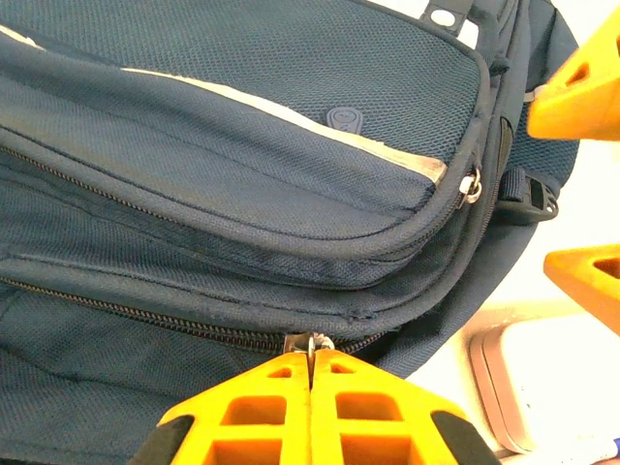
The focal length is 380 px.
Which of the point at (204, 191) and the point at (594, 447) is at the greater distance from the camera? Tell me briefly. The point at (594, 447) is more distant.
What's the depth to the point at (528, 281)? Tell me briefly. About 265 millimetres.
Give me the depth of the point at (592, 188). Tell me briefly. The depth is 318 millimetres.
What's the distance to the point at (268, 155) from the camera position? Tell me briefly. The depth is 120 millimetres.
